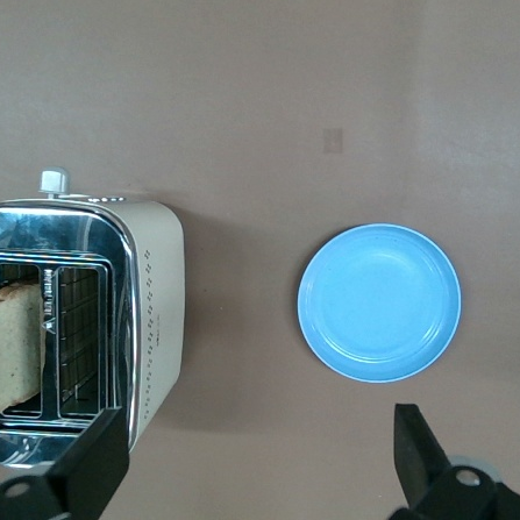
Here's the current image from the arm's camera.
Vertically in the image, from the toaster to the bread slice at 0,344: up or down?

down

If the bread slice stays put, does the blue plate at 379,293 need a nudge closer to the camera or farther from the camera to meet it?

closer

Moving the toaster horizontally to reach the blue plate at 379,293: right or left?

right

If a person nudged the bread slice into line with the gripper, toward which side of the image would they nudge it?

right

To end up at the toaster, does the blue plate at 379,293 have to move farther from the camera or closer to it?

closer

